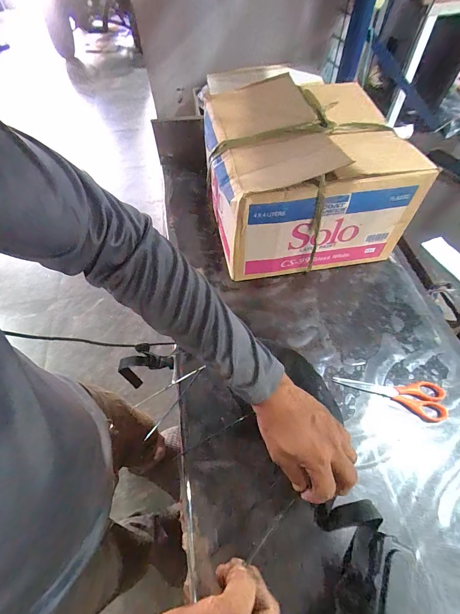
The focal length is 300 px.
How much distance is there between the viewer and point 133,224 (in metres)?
0.299

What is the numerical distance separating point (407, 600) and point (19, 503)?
1.445ft

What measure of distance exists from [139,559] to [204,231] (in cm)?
75.6

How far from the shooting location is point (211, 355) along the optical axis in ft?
1.129

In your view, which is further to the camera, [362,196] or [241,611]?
[362,196]

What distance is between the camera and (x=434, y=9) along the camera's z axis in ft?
2.375

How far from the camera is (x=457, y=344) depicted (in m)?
0.588

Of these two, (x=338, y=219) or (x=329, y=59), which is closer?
(x=338, y=219)

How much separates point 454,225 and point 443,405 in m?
0.484

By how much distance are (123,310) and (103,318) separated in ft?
0.370

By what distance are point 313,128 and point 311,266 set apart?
26.5cm

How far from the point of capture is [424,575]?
0.393m

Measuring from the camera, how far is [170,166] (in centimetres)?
89.9

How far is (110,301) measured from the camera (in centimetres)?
170.9

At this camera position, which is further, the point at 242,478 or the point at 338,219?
the point at 338,219

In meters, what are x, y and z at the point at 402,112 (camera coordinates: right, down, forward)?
(0.594, -0.669, 1.050)

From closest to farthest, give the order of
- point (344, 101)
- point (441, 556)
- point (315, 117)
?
point (441, 556)
point (315, 117)
point (344, 101)

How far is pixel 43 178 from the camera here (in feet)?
0.738

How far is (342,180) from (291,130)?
16.2 centimetres

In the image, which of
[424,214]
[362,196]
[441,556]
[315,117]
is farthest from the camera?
[424,214]

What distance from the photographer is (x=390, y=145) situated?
0.593 metres

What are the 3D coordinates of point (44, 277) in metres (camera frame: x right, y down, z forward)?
(-1.018, -0.163, 1.666)

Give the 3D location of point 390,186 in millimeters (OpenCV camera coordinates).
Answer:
(275, -206, 522)
